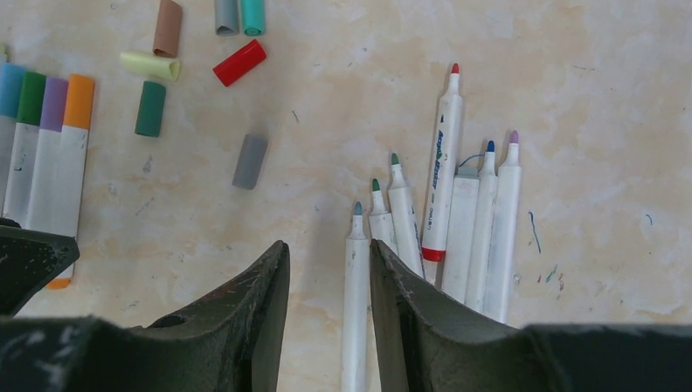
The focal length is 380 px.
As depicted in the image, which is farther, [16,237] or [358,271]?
[358,271]

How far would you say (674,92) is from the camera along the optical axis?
21.9 cm

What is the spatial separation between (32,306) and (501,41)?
12.37 inches

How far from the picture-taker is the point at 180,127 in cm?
21.8

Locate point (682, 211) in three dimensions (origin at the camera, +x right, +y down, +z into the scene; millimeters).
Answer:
(193, 9, 217)

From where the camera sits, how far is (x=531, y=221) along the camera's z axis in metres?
0.217

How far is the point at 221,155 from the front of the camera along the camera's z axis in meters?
0.218

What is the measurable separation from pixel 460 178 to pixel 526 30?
98mm

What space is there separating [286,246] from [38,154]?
0.566 feet

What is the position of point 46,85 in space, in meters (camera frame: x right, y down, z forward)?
(-0.171, -0.063, 0.210)

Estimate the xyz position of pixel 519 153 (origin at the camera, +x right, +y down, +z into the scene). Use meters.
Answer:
(0.100, -0.025, 0.218)

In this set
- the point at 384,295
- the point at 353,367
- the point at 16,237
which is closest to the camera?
the point at 384,295

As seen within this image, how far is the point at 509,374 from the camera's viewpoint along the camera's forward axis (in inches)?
1.52

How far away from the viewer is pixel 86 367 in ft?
0.105

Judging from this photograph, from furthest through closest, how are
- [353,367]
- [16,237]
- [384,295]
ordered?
[353,367] > [16,237] > [384,295]

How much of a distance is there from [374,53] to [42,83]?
0.628 feet

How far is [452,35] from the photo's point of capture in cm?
22.1

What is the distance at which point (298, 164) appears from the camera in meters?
0.218

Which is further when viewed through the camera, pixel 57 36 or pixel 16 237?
pixel 57 36

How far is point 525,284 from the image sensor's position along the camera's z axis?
0.706 ft

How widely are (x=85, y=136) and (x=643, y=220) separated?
0.325m

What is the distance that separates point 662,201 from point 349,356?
199 millimetres
